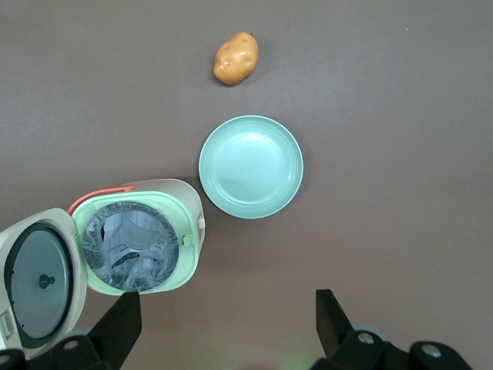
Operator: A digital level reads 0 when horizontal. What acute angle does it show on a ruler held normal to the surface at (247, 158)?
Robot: 89 degrees
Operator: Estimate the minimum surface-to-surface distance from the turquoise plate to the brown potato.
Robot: 58 mm
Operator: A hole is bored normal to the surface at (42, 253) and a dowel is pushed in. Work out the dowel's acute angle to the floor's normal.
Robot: 84 degrees
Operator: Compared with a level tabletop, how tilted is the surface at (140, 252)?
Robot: 10 degrees
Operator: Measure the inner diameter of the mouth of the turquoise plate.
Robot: 188 mm
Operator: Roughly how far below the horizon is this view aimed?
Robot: 79 degrees
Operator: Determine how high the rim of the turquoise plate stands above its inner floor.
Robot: 17 mm
